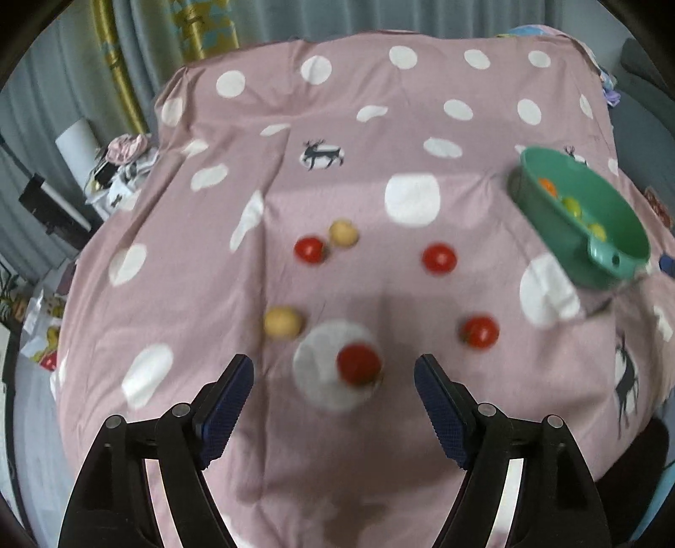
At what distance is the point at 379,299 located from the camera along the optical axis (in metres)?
0.215

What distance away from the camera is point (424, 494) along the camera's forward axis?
12.1cm

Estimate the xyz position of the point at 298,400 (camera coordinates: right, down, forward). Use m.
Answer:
(-0.027, 0.080, 0.172)

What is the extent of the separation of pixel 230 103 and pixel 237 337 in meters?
0.535

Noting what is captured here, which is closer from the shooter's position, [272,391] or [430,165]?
[272,391]

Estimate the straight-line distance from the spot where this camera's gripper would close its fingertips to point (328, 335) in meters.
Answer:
0.070

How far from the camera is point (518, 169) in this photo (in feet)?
0.890

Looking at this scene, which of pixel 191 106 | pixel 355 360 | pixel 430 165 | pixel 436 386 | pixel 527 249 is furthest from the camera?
pixel 191 106

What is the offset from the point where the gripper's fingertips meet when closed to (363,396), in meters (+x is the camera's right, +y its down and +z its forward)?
(0.020, 0.041, 0.040)

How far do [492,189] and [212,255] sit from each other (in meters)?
0.329

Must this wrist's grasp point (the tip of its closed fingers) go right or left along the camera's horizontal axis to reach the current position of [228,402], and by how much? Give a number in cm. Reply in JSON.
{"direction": "left", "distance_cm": 3.8}

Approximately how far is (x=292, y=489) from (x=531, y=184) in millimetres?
330

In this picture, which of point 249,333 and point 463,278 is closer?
point 249,333

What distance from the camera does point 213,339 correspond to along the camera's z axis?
182 mm

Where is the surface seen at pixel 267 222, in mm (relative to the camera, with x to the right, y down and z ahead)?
(-70, -67, 255)

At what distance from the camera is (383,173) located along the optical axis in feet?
1.040

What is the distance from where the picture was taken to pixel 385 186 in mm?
262

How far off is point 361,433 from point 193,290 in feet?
0.678

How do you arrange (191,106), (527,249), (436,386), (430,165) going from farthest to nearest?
(191,106) > (430,165) > (527,249) > (436,386)

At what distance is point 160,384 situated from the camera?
16.8 centimetres

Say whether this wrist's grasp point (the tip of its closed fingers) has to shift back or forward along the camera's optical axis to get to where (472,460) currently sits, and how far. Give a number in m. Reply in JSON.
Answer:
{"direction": "back", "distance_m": 0.077}

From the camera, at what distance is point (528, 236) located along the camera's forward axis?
20.2 centimetres

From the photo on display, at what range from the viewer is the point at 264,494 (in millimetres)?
126

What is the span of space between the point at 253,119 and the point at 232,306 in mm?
484

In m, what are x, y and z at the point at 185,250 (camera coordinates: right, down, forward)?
(-0.180, -0.045, 0.273)

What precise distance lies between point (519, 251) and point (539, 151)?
0.170m

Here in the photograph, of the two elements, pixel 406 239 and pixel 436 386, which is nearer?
pixel 436 386
